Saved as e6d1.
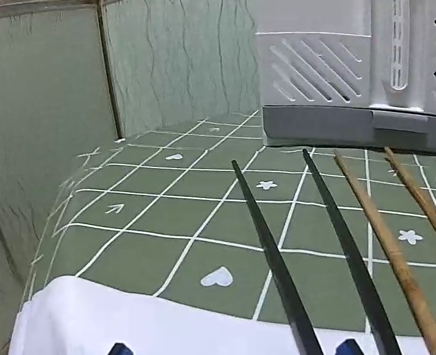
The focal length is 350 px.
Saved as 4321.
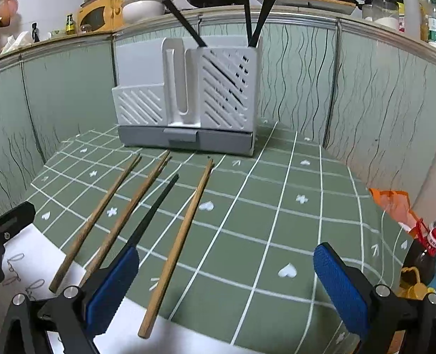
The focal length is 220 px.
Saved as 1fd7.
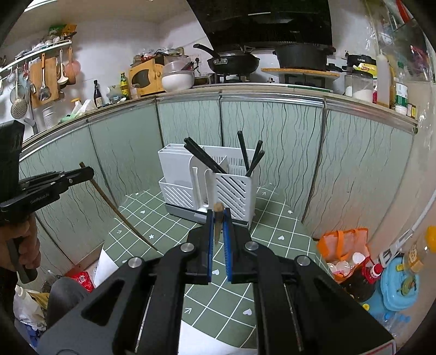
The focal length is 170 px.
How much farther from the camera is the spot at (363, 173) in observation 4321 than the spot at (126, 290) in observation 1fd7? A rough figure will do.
56 cm
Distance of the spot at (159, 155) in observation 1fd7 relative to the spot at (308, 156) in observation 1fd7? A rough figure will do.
about 55 cm
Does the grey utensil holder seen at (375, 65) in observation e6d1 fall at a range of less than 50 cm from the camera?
yes
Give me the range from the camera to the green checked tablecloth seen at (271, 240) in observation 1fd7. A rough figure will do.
about 36 cm
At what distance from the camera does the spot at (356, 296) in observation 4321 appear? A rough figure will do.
about 6 cm
